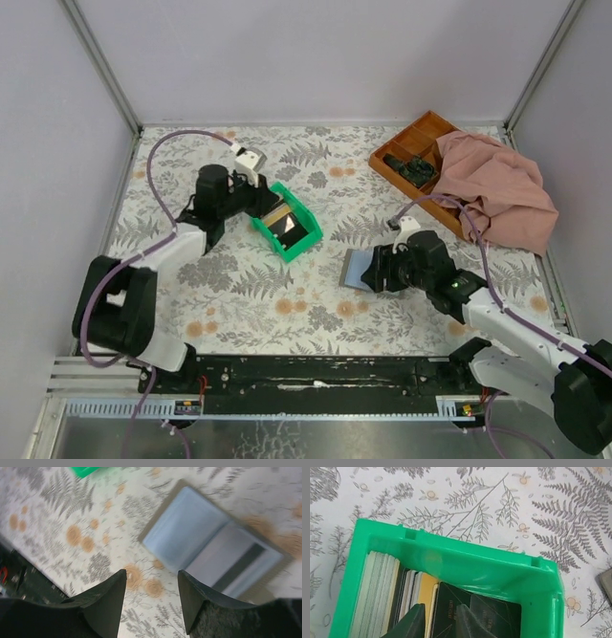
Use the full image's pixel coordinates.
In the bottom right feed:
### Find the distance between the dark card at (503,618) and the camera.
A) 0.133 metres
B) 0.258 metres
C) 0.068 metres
B)

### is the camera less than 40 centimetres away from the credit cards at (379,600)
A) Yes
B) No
A)

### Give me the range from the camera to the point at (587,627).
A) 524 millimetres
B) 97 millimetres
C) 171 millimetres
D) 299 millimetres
D)

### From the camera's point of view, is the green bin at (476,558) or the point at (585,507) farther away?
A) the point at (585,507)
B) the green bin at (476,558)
A)

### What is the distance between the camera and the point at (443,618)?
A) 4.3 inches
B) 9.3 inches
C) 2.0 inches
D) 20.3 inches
B)

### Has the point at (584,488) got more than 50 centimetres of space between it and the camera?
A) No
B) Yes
A)

